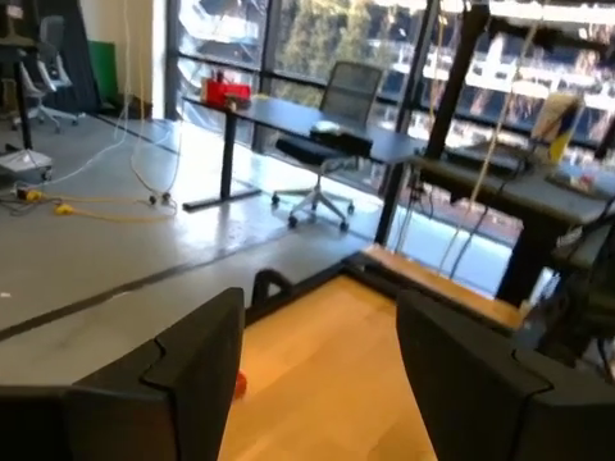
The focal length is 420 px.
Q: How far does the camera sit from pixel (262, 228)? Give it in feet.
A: 9.7 ft
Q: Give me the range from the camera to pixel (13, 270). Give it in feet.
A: 6.5 ft
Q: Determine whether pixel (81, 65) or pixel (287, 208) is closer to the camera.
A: Pixel (287, 208)
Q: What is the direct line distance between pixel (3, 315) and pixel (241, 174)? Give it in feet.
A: 7.9 ft
